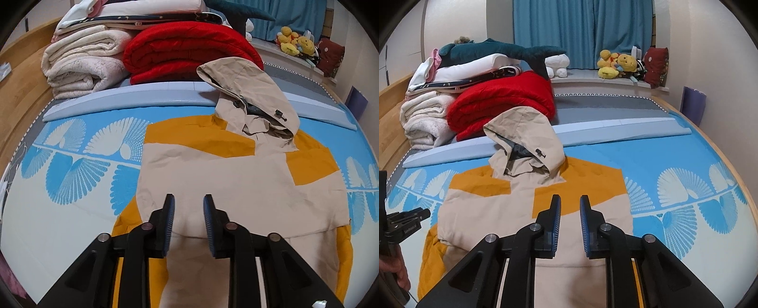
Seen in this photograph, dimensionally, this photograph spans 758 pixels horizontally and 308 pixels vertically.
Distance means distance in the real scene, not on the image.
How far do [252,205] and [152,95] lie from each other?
1.449 feet

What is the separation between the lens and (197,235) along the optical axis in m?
0.22

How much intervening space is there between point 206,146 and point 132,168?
0.565ft

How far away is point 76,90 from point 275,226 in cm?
91.3

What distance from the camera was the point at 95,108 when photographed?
443 millimetres

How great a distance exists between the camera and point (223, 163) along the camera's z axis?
0.970 ft

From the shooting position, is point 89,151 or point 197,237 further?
point 89,151

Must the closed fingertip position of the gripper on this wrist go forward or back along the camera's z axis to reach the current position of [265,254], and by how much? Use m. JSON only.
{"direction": "back", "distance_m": 0.067}

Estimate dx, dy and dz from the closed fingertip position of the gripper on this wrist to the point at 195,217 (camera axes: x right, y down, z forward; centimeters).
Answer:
(1.0, 6.2, 10.6)

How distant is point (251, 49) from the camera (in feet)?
1.28

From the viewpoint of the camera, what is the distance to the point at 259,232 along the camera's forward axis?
0.723 ft

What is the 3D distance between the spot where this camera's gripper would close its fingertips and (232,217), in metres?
0.15

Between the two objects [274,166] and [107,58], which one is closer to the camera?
[274,166]

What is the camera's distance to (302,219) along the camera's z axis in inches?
8.80

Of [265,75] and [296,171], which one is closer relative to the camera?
[296,171]

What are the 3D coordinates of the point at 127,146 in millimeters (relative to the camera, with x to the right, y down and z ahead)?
(-157, -35, 348)

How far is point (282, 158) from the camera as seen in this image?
11.99 inches

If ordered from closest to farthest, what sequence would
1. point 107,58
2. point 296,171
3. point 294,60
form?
point 296,171, point 107,58, point 294,60

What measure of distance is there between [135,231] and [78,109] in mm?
617

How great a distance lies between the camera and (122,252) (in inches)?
2.59

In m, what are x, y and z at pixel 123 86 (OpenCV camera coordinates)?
(-0.258, -0.292, 0.485)

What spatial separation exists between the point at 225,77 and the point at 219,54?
0.373 ft

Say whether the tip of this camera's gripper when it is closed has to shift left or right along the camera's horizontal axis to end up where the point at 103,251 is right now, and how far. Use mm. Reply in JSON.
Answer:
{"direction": "left", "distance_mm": 44}

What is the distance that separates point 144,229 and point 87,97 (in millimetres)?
636

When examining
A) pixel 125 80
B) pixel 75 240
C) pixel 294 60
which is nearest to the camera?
pixel 75 240

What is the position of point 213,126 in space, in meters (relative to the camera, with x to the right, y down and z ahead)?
(0.064, -0.087, 0.371)

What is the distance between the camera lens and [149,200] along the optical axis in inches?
9.83
